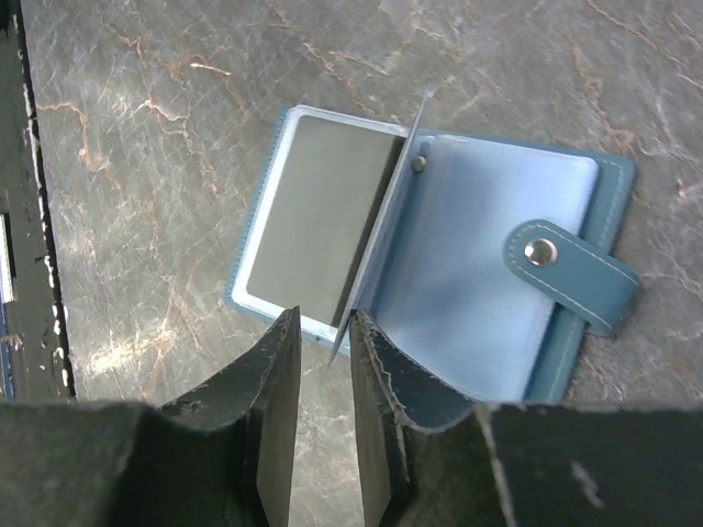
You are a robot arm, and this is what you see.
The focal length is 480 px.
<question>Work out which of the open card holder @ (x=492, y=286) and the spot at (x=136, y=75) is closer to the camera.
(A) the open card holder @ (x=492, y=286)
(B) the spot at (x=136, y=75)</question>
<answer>A</answer>
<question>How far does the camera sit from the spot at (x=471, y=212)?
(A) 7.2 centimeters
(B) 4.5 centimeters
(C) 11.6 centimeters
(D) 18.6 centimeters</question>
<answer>D</answer>
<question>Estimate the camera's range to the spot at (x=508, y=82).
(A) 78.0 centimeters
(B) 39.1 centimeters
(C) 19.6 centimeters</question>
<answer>C</answer>
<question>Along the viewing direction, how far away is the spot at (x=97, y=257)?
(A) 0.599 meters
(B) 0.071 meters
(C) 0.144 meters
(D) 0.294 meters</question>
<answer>D</answer>
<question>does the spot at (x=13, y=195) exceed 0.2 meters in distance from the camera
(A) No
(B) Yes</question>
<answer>B</answer>
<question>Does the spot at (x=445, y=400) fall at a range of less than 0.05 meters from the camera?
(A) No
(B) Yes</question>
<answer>A</answer>
